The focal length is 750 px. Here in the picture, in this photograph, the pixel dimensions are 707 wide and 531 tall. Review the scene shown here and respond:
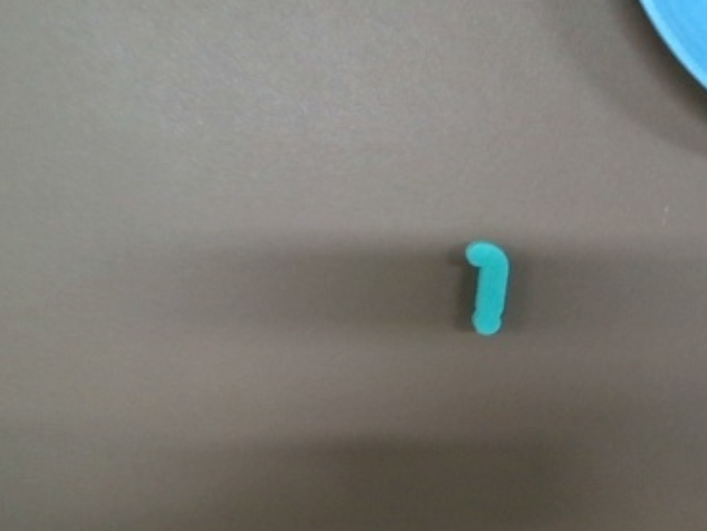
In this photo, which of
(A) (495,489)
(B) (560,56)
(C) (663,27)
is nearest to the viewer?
(C) (663,27)

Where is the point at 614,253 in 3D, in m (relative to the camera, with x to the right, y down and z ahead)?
(0.096, -0.004, 0.267)

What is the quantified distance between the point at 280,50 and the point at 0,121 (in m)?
0.10

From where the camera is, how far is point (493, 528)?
282 mm

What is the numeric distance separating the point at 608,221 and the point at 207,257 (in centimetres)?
14.6

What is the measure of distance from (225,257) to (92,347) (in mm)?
58

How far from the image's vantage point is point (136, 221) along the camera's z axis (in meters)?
0.27

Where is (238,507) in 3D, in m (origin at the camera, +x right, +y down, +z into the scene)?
(-0.043, 0.091, 0.283)

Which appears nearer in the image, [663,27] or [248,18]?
[663,27]

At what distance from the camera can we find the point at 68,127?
0.27 meters

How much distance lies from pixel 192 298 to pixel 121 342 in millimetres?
30

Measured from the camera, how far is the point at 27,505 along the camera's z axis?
0.931 ft

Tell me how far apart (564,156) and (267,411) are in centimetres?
14.3

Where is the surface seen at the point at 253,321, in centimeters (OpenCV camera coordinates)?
(-3.6, 2.0, 27.3)

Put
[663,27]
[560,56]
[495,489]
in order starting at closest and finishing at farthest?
[663,27] → [560,56] → [495,489]

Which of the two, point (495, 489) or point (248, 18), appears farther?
point (495, 489)

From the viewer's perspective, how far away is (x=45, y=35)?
0.26m

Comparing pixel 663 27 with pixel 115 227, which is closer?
pixel 663 27

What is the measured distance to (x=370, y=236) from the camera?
0.27m

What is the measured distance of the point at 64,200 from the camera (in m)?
0.27

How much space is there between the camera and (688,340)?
271 millimetres

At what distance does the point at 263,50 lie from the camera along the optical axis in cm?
26.0

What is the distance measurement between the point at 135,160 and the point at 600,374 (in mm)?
186
